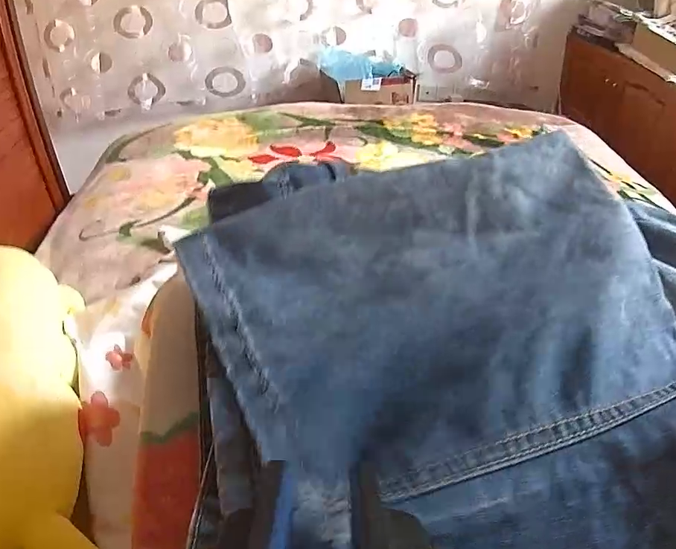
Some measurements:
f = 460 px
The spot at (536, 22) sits 1.64 m from the camera.
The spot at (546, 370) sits 0.17 m from the camera.
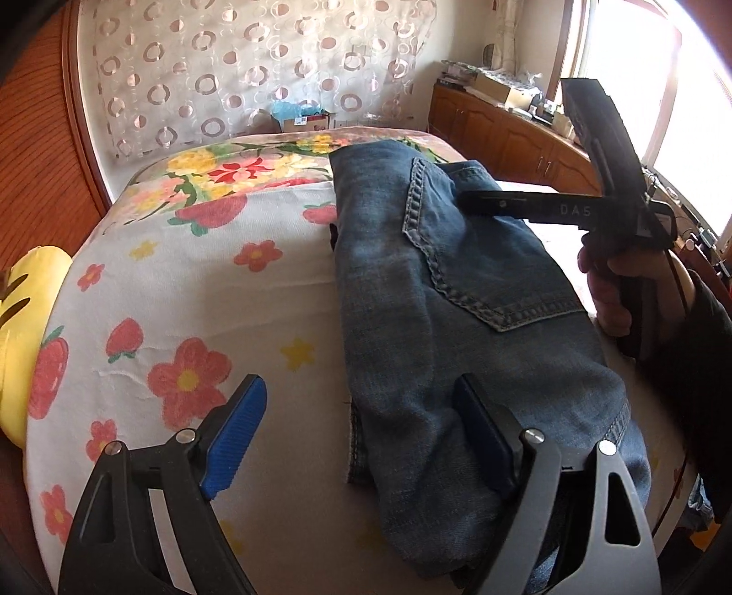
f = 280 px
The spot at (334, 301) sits 0.18 m from the camera.
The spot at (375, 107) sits 1.50 m from the camera.
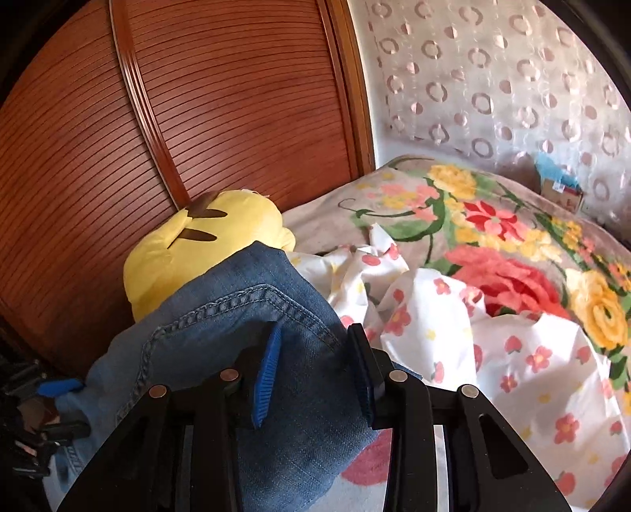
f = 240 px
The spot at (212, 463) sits 0.04 m from the camera.
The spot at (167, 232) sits 0.43 m from the camera.
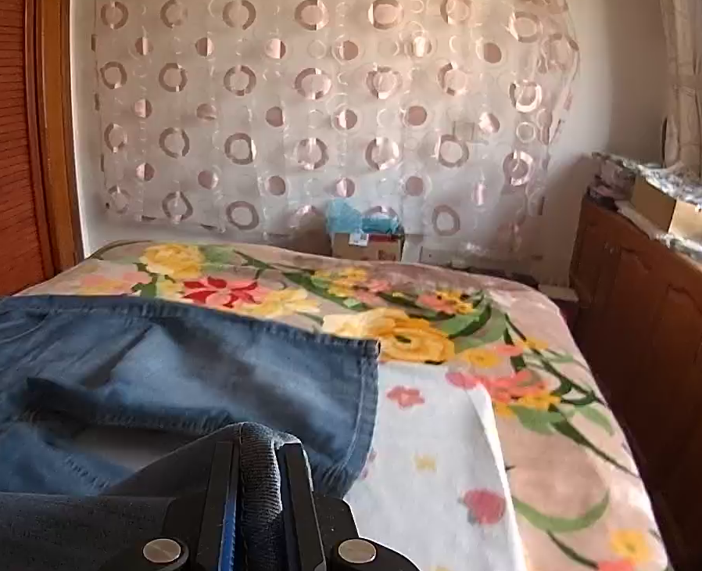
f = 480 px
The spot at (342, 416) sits 0.36 m from the camera.
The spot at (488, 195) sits 1.97 m from the camera.
